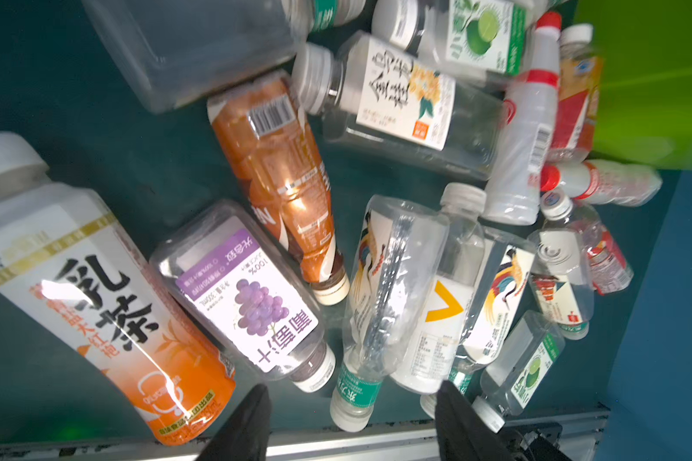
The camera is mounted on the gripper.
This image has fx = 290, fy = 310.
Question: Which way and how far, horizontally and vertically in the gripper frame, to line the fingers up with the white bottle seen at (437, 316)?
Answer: right: 77 mm, then down: 101 mm

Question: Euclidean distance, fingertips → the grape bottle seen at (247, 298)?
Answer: 129 mm

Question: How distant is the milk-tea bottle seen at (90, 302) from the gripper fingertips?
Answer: 146 mm

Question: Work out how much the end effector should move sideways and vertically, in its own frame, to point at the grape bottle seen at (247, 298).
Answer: left: 71 mm, then down: 48 mm

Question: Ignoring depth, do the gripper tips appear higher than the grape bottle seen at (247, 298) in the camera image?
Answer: no

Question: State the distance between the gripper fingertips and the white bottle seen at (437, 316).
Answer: 185 mm

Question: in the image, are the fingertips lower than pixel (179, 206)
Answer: yes

